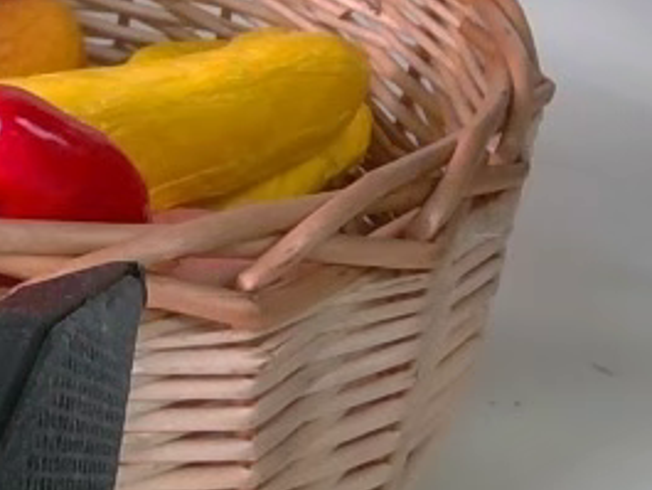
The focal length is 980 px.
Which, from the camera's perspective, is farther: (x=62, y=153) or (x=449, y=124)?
(x=449, y=124)

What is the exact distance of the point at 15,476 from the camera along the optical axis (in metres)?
0.07

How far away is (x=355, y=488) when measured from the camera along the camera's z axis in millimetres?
195

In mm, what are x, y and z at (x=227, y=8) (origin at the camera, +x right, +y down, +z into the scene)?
(-29, -71, 290)

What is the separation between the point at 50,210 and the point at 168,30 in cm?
17.6

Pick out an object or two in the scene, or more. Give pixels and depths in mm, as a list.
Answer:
- red fruit [6,156]: 129 mm
- banana [178,114]: 209 mm

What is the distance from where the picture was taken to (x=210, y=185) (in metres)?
0.22

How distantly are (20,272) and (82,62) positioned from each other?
154 mm

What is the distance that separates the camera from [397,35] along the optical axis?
0.26 meters

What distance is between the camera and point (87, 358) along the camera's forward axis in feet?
0.28

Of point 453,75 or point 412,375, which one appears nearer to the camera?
point 412,375

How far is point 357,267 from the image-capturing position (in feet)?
0.50

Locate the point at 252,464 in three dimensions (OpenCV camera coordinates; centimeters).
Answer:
(-1.3, 3.7, 16.7)

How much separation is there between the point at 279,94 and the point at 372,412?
0.08m

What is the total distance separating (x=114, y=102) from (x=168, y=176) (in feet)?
0.06

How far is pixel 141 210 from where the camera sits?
0.14m

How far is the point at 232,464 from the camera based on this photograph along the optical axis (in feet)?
0.54

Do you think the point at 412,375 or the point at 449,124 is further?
the point at 449,124
